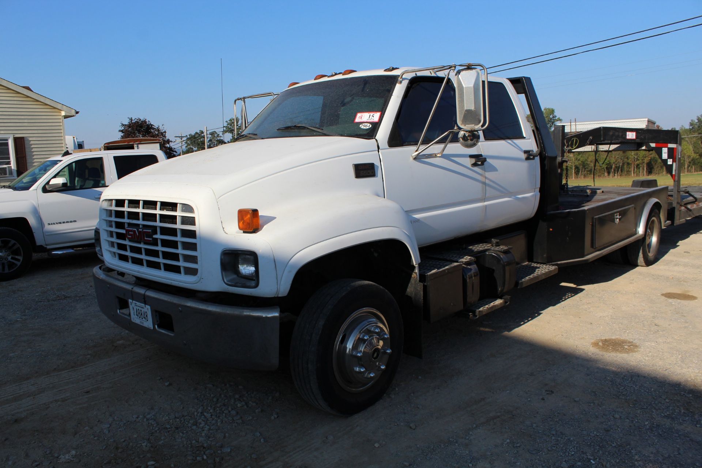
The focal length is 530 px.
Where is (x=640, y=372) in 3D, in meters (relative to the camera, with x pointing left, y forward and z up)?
(-2.25, 4.14, -1.08)

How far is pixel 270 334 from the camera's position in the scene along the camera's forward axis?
3094 mm

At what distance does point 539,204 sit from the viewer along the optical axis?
5652 mm

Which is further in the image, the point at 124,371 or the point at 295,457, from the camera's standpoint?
the point at 124,371

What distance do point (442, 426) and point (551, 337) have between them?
204 centimetres

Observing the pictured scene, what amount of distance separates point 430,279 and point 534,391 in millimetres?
1102

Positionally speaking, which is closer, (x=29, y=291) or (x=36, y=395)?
(x=36, y=395)

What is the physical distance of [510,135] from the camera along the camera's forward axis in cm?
520

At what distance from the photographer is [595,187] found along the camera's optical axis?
861 centimetres

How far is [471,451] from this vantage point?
314 centimetres

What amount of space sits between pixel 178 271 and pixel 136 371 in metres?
1.51

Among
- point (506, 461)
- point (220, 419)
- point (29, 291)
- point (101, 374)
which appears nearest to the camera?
point (506, 461)

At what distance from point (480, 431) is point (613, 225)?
3.96 meters

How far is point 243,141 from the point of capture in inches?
181

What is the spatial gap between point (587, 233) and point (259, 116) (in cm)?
364

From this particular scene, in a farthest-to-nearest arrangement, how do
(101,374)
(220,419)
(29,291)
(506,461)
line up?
1. (29,291)
2. (101,374)
3. (220,419)
4. (506,461)

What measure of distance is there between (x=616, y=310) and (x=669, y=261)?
10.2 feet

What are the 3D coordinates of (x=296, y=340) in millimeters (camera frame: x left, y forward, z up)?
(338, 3291, -662)

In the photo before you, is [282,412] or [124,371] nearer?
[282,412]

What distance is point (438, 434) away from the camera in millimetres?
3350

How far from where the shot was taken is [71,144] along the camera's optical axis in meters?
22.8

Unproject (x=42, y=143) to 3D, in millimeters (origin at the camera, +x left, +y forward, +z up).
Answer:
(10748, 18500, 3150)

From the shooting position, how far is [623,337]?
4.91 metres
